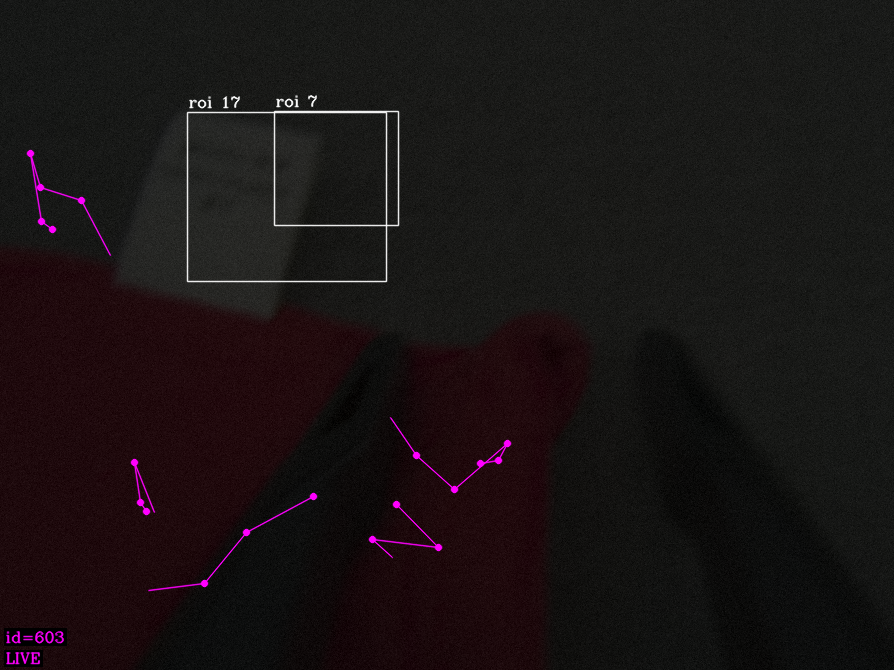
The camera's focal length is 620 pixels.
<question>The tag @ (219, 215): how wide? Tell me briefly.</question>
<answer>Close to 27 millimeters.</answer>
